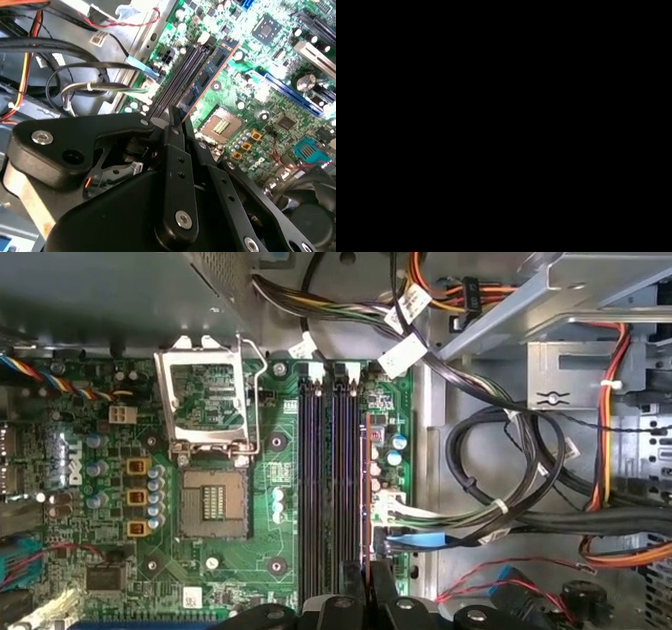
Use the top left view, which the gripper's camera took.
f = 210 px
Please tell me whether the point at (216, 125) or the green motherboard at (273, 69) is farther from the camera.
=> the point at (216, 125)
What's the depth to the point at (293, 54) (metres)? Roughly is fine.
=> 0.22 metres
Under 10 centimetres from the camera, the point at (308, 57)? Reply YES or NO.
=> NO
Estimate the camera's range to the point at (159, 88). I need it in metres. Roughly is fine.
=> 0.23 metres
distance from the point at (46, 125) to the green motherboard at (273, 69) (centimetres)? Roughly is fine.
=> 23 centimetres
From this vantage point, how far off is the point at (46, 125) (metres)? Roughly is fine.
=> 0.07 metres
